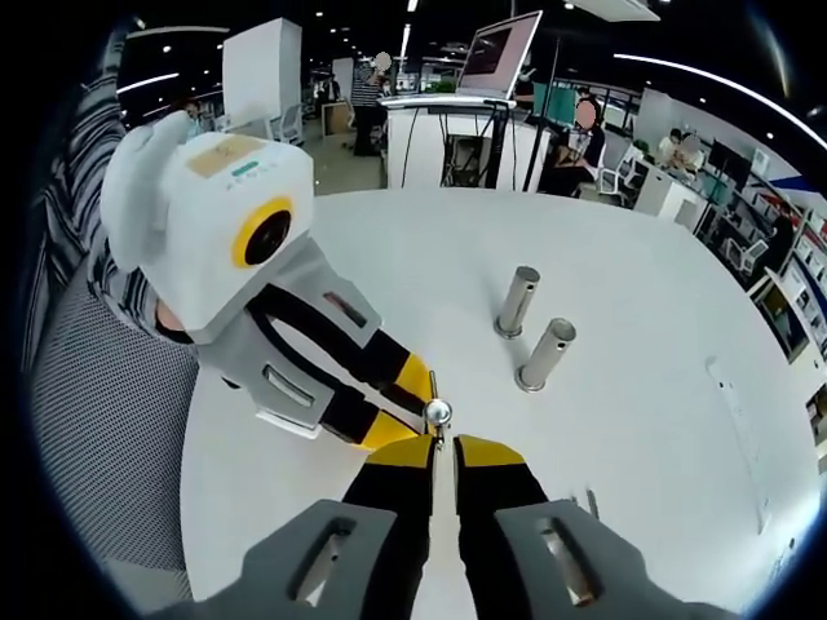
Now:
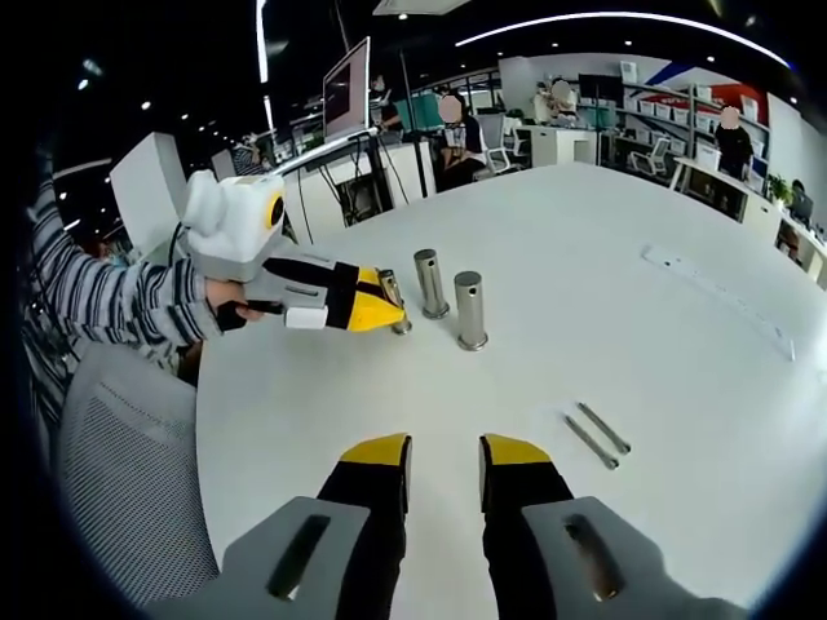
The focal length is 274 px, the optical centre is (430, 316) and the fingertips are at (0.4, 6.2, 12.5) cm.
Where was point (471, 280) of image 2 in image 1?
[564, 333]
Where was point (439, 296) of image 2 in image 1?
[519, 318]
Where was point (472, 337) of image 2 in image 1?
[531, 378]
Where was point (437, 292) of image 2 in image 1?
[519, 313]
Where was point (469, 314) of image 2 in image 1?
[544, 360]
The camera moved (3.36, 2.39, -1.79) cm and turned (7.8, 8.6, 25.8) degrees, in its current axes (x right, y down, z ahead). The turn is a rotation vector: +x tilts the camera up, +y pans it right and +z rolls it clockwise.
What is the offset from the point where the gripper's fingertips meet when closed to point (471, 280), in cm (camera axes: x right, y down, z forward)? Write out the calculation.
Match in image 1: (564, 333)
Lens distortion: too large to triangulate
Depth ≈ 18.6 cm
Right of the camera = (x - centre x) · depth / focal length = (471 - 430) · 18.6 / 274 = 2.8 cm
Down from the camera = (y - centre y) · depth / focal length = (280 - 316) · 18.6 / 274 = -2.4 cm
From the fingertips = (right, down, depth) - fingertips = (2.8, -2.4, 18.6) - (0.4, 6.2, 12.5) = (2.4, -8.6, 6.1) cm
If I closed now, would that point be between the fingertips? no
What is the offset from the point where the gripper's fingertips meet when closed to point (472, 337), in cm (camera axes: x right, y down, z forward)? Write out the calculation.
Match in image 1: (531, 378)
Lens distortion: too large to triangulate
Depth ≈ 21.5 cm
Right of the camera = (x - centre x) · depth / focal length = (472 - 430) · 21.5 / 274 = 3.3 cm
Down from the camera = (y - centre y) · depth / focal length = (337 - 316) · 21.5 / 274 = 1.6 cm
From the fingertips = (right, down, depth) - fingertips = (3.3, 1.6, 21.5) - (0.4, 6.2, 12.5) = (2.9, -4.6, 9.0) cm
If I closed now, would that point be between the fingertips? no
